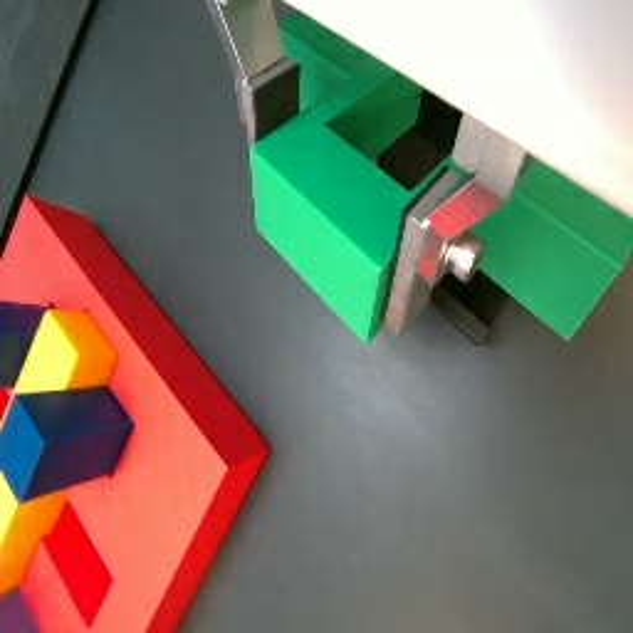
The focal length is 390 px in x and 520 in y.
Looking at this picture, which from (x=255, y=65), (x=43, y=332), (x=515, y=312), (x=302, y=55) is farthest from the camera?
(x=43, y=332)

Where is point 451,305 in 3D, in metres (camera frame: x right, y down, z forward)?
(0.066, -0.005, 0.179)

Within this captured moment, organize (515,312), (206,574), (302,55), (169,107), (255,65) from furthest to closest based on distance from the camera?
(169,107) > (206,574) > (515,312) > (302,55) > (255,65)

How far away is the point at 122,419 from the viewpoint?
0.238 meters

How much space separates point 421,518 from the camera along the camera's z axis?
226 mm

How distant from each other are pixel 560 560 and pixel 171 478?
21.5cm

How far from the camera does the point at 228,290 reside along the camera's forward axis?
283 mm

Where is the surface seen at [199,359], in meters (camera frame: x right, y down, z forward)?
(-0.080, 0.022, 0.284)

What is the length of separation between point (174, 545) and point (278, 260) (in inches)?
5.85

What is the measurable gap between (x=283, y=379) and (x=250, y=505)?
0.230ft

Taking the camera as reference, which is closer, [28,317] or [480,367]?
[480,367]

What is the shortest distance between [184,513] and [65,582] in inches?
4.32

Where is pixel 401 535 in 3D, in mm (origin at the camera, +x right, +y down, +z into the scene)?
(55, 96, 229)

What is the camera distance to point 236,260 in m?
0.282

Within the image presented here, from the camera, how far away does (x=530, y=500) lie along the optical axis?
0.673 feet

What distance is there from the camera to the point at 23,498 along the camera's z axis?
195 millimetres

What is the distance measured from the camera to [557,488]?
0.659ft

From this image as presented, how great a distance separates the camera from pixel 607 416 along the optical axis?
194 mm

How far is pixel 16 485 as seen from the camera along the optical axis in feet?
0.646

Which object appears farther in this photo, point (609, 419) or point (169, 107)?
point (169, 107)

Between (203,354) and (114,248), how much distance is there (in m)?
0.116

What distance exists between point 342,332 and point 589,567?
15.9cm

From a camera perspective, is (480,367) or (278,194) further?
(480,367)
